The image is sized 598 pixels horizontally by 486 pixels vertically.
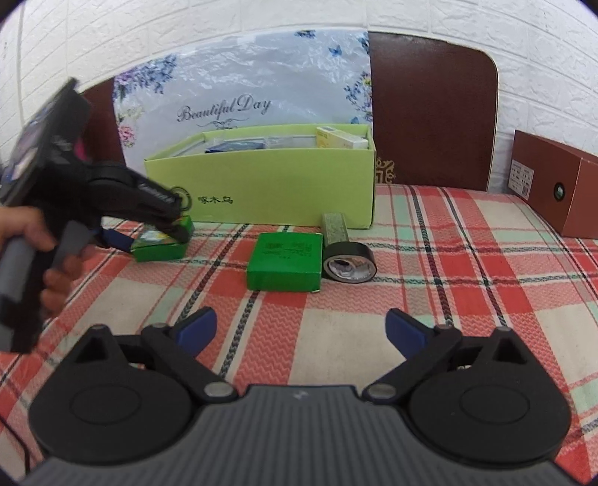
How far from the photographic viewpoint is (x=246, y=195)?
30.4cm

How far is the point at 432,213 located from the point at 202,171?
0.281 metres

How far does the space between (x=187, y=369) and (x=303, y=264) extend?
165mm

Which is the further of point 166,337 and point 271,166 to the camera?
point 271,166

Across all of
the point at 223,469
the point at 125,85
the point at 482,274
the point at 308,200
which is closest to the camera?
the point at 223,469

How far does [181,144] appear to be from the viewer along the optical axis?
1.241 feet

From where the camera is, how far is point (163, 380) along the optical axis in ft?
0.180

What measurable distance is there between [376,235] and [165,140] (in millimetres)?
413

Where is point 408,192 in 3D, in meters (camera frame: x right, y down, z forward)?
(0.156, -0.070, 0.372)

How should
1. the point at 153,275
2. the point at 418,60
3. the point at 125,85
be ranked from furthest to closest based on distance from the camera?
1. the point at 125,85
2. the point at 418,60
3. the point at 153,275

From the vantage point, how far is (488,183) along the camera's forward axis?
0.388m

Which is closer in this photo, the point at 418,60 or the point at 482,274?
the point at 482,274

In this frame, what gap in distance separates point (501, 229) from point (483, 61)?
0.889 feet

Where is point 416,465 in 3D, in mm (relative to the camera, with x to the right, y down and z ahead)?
(20, 39, 33)

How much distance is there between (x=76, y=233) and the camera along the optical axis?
0.515ft

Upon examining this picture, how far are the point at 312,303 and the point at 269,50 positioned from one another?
14.64 inches

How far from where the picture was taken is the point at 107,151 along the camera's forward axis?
1.597 ft

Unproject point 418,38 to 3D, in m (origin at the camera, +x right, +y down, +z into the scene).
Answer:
(0.178, -0.304, 0.304)

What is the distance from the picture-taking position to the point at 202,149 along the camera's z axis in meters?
0.433

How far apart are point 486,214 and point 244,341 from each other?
328mm

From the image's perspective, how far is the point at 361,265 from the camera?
225 mm

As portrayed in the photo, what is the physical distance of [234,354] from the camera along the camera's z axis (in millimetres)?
172

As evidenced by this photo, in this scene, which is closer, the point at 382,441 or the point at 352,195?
the point at 382,441
